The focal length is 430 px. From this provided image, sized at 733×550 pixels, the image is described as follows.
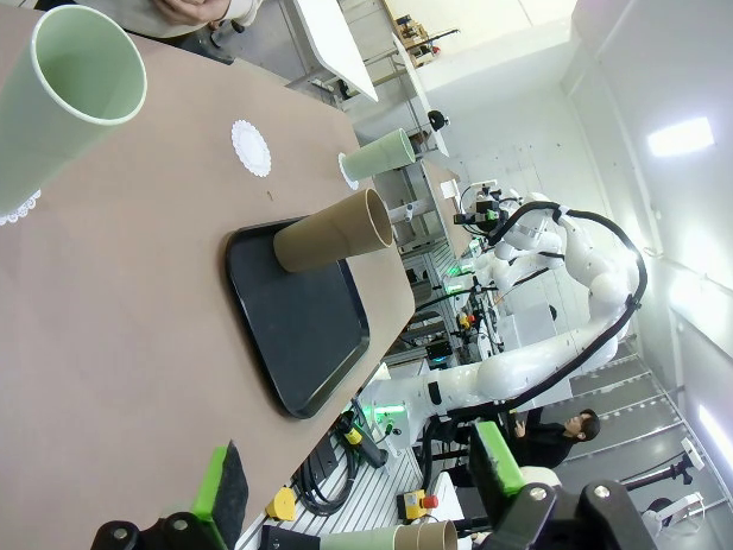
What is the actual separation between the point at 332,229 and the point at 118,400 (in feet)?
1.127

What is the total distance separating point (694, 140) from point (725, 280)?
3.475 ft

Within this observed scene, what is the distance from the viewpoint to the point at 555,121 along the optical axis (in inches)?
171.75

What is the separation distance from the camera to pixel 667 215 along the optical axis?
315.3 centimetres

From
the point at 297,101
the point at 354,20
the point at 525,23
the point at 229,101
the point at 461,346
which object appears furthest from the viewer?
the point at 354,20

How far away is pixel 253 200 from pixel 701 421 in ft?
14.049

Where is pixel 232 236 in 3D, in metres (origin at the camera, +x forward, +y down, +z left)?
(0.511, -0.047, 0.165)

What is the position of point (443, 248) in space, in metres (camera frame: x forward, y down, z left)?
(2.647, -0.163, -0.481)

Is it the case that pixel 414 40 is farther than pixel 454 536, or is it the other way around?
pixel 414 40

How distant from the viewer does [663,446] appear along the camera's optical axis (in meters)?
2.841

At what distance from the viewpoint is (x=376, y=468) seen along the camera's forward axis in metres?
0.942

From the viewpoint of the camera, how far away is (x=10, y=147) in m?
0.183

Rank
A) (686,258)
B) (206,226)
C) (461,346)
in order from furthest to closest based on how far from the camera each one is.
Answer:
1. (686,258)
2. (461,346)
3. (206,226)

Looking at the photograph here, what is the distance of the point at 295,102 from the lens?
0.850 metres

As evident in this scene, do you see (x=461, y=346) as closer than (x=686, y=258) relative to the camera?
Yes

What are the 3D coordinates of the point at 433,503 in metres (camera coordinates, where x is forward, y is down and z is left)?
(1.024, 0.604, -0.179)

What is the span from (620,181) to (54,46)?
15.610 ft

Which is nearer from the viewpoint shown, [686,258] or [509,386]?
[509,386]

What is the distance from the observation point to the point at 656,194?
10.623ft

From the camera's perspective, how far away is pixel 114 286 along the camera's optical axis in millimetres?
341

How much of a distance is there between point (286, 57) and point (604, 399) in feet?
12.860

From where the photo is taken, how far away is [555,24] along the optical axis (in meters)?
3.649

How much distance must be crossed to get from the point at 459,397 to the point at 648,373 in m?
3.899
